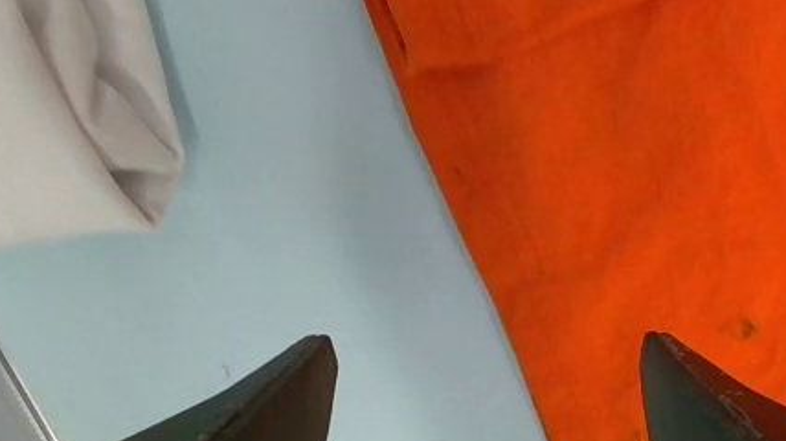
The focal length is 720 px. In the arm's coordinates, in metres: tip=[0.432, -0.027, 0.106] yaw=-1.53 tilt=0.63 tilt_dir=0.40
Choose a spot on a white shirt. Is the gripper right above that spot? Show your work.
White shirt: at (28, 26)
Spot straight below the gripper: (555, 232)
Error right in the image ≈ -0.143 m
Error up in the image ≈ 0.064 m
Image right, in the arm's axes = (cos(yaw), sin(yaw)) = (cos(-1.53), sin(-1.53)) = (0.041, -0.999)
Image up, in the arm's axes = (-sin(yaw), cos(yaw)) = (0.999, 0.041)
Move = error right · image right + error up · image up = -0.143 · (0.041, -0.999) + 0.064 · (0.999, 0.041) = (0.058, 0.145) m
Target = tip + move = (0.432, -0.027) + (0.058, 0.145) = (0.490, 0.118) m
Length of the move = √(0.058² + 0.145²) = 0.156 m
Lined up (within 0.02 m)? 0.156 ≥ 0.02, so no
